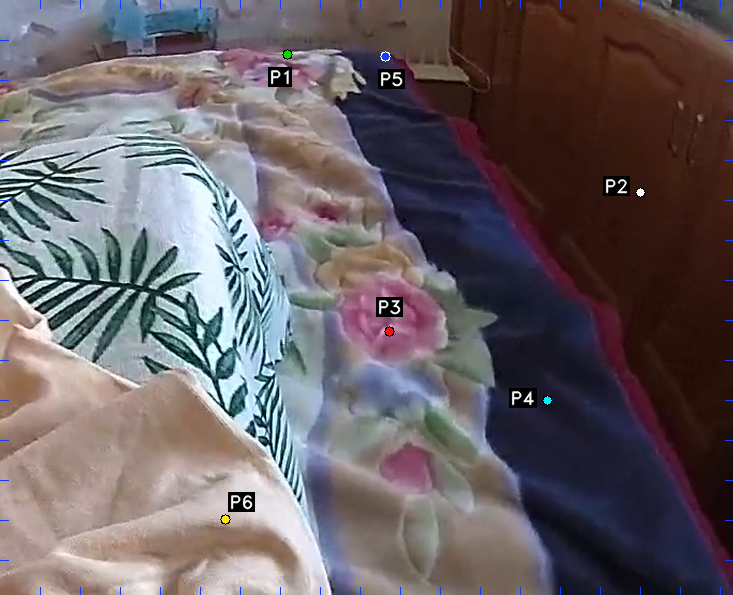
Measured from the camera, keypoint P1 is 118.6 cm away.
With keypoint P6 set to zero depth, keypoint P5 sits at 114.0 cm.
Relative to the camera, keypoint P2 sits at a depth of 125.8 cm.
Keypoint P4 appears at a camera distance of 54.9 cm.
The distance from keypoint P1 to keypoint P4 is 87.8 cm.
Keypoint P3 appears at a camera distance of 58.8 cm.
